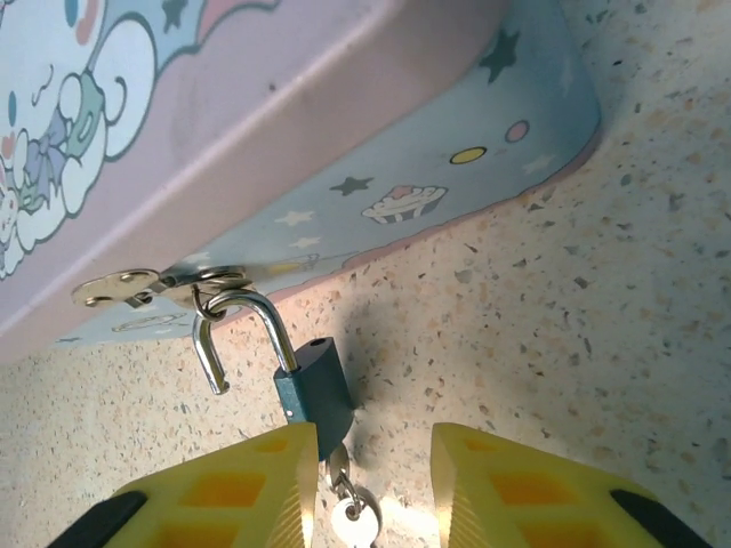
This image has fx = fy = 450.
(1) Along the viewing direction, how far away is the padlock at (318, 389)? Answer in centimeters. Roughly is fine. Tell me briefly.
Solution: The z-distance from the camera to the padlock at (318, 389) is 11 cm.
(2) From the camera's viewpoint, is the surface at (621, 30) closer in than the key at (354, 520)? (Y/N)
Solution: Y
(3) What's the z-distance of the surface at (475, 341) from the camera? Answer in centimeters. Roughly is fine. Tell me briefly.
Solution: Along the camera's viewing axis, the surface at (475, 341) is 11 cm out.
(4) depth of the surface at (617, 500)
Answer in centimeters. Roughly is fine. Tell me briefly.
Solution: The distance between the lens and the surface at (617, 500) is 6 cm.
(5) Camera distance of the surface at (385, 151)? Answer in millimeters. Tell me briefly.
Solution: In this image, the depth of the surface at (385, 151) is roughly 63 mm.
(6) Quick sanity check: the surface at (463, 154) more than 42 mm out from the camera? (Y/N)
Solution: Y
